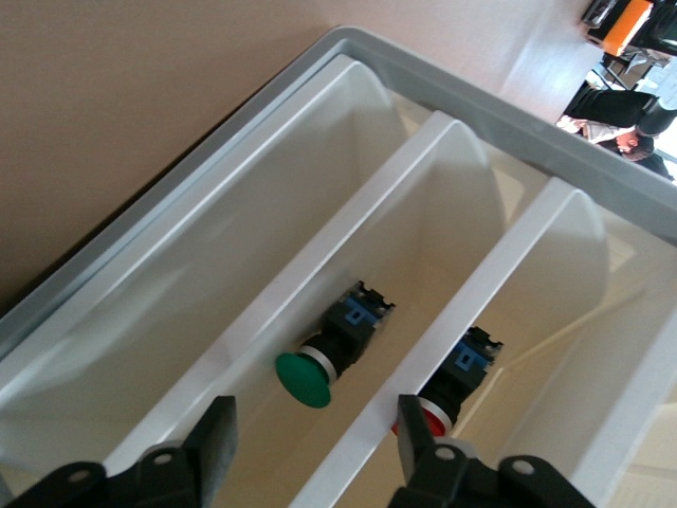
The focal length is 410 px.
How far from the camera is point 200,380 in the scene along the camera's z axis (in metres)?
0.158

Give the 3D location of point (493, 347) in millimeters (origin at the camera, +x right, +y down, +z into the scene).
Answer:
(90, 53, 244)

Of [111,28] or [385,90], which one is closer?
[111,28]

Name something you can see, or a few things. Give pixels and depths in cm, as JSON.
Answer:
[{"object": "red-capped button", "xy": [457, 379], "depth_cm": 21.4}, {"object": "green-capped button", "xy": [315, 367], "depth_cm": 22.7}]

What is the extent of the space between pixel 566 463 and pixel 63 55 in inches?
9.10

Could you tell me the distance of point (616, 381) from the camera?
162mm

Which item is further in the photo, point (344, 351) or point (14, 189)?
point (344, 351)

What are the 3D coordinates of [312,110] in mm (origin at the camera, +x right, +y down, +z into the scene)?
(-15, -78, 215)

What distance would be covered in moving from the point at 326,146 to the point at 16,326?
17.3 cm

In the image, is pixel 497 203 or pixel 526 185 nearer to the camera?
pixel 526 185

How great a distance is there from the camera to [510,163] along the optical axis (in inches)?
8.24

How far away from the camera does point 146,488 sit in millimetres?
97

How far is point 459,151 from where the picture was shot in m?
0.216

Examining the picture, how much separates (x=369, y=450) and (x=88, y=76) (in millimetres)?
167

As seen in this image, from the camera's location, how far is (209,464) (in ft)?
0.420

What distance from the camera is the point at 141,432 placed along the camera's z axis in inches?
5.91

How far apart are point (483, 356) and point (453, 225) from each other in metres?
0.088

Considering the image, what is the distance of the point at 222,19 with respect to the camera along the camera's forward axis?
0.573ft
